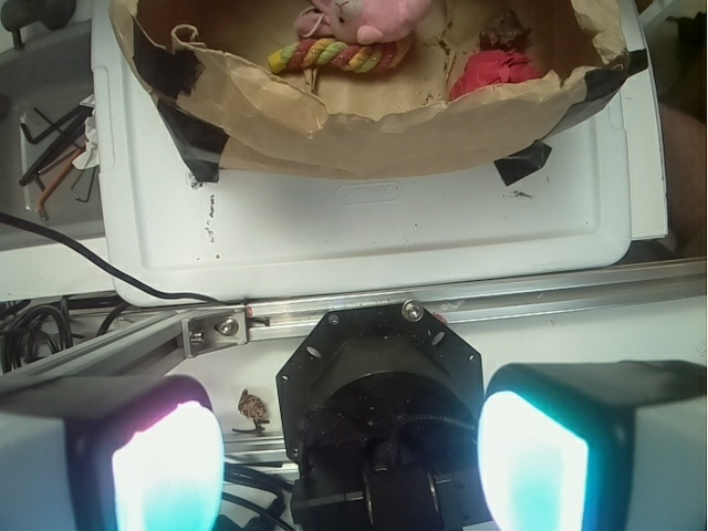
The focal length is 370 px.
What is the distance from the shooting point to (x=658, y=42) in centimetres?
26.9

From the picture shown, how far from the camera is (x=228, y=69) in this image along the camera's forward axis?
145 mm

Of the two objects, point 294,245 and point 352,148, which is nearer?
point 352,148

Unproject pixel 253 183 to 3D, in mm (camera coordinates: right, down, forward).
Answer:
(-66, -69, 290)

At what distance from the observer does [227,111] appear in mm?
163

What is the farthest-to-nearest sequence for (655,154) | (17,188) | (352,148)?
(17,188) → (655,154) → (352,148)

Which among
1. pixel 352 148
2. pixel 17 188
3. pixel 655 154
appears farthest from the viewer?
pixel 17 188

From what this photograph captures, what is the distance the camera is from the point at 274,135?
0.16m

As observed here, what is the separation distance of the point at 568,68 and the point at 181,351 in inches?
12.68

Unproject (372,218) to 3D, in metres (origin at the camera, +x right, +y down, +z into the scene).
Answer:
(0.028, -0.040, 0.286)

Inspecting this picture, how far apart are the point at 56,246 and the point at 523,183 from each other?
0.39 metres

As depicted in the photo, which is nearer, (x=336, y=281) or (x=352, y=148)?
(x=352, y=148)

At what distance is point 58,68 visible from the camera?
0.998 feet

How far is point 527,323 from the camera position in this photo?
28.4cm

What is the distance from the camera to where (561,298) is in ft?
0.91

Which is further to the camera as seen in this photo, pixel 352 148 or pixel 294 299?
pixel 294 299

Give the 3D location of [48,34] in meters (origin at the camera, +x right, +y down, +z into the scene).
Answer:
(-0.262, -0.214, 0.294)

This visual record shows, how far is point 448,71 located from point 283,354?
25.5cm

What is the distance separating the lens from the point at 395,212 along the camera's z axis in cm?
28.5

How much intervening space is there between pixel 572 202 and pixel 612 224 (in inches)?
1.41

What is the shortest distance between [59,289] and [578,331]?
43.8 cm

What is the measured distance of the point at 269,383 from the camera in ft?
0.98
